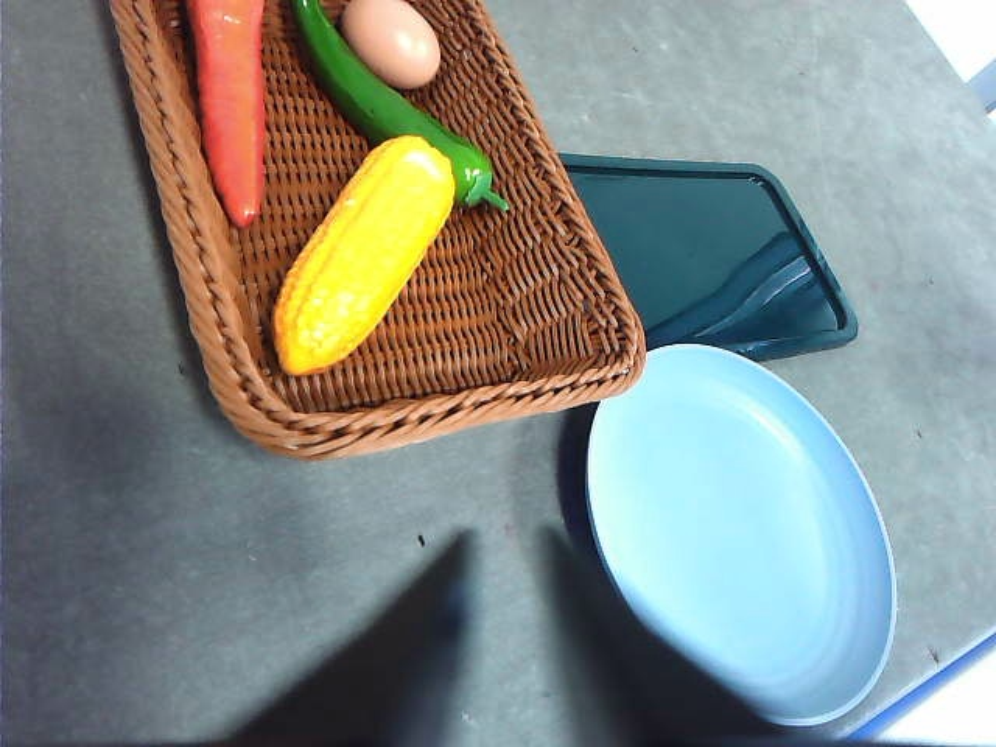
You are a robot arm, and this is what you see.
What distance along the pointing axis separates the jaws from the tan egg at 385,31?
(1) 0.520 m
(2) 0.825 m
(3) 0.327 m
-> 3
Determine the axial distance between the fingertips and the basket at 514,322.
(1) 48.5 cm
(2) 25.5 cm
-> 2
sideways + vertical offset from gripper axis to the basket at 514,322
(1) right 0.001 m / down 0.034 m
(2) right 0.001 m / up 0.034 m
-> 1
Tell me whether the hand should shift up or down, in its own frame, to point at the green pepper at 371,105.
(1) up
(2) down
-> 1
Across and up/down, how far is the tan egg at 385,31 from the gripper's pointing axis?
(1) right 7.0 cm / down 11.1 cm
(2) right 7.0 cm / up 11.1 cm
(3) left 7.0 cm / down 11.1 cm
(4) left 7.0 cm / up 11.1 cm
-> 4
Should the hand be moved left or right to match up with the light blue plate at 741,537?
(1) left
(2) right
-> 2
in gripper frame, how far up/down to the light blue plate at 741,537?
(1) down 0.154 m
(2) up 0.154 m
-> 1
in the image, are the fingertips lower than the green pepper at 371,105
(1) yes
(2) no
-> 1
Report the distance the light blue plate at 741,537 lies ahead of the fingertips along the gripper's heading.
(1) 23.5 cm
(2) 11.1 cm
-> 1
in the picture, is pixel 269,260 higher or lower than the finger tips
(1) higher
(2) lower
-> 1
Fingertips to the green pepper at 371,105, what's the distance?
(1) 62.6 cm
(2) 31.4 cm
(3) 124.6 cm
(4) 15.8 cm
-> 2
